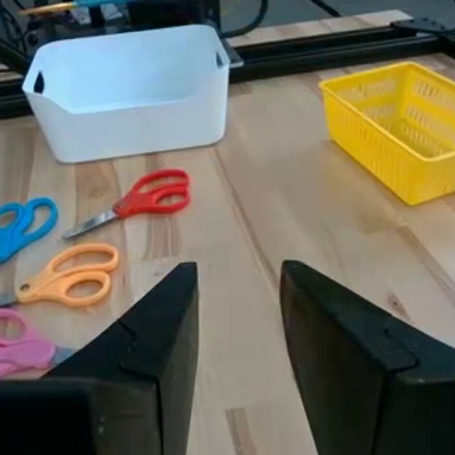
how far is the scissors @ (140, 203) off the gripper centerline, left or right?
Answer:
Left: 2.6 in
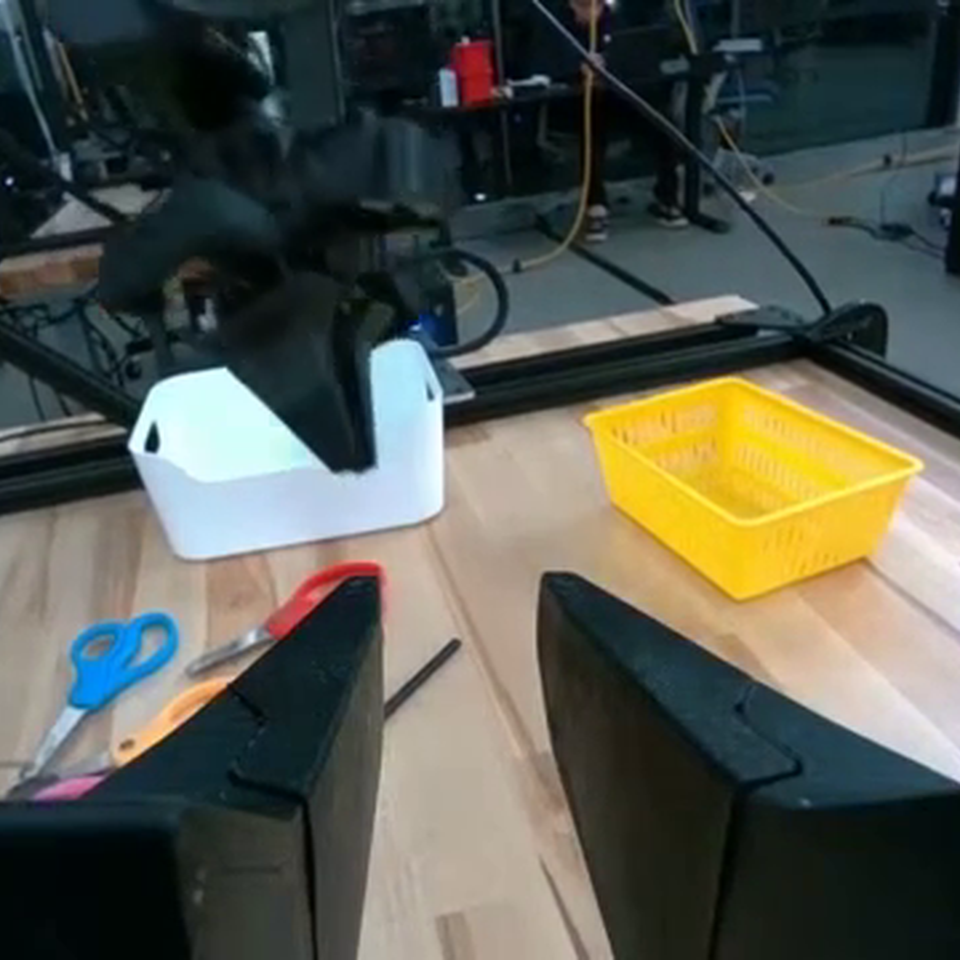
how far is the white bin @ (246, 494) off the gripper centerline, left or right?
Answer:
Left: 4.0 in
